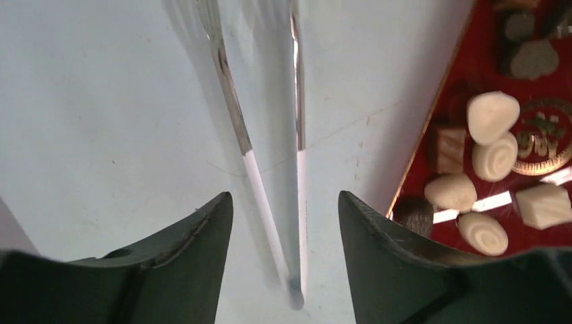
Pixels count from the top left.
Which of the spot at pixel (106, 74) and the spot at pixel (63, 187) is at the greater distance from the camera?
the spot at pixel (63, 187)
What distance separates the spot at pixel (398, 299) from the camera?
7.2 centimetres
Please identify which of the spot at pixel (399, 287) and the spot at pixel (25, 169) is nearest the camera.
the spot at pixel (399, 287)
